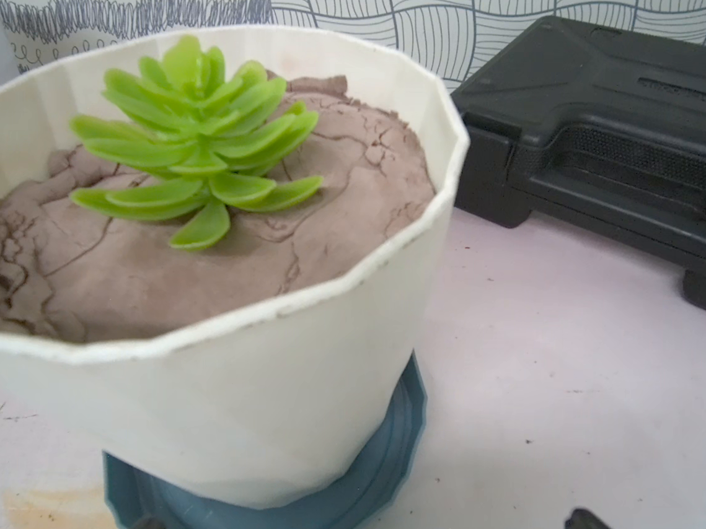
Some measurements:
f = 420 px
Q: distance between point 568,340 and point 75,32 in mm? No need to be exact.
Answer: The distance is about 461 millimetres.
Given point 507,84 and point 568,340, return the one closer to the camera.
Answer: Point 568,340 sits closer.
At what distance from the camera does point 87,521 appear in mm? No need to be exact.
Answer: It's about 161 millimetres away.
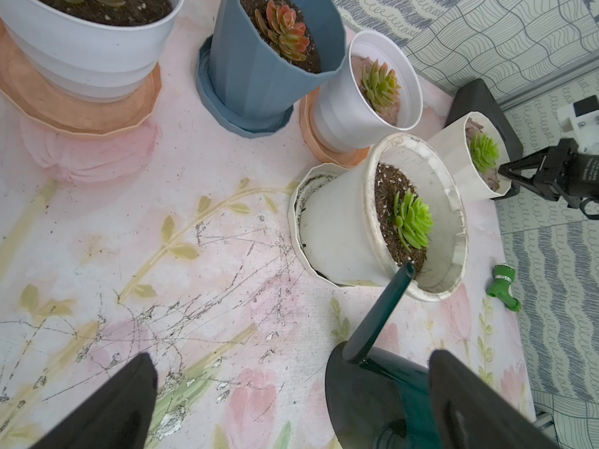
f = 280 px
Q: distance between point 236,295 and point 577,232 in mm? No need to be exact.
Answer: The distance is about 795 millimetres.
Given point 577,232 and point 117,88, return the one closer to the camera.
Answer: Point 117,88 sits closer.
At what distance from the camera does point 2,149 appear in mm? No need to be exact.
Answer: It's about 226 millimetres away.
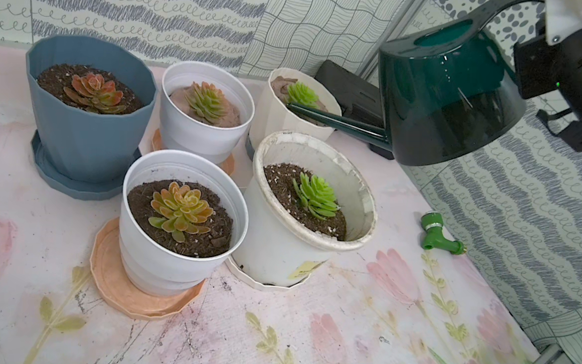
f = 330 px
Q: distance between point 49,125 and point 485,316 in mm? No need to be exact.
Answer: The distance is about 761 millimetres.
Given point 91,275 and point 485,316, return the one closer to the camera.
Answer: Point 91,275 sits closer.
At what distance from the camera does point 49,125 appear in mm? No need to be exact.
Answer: It's about 328 millimetres away.
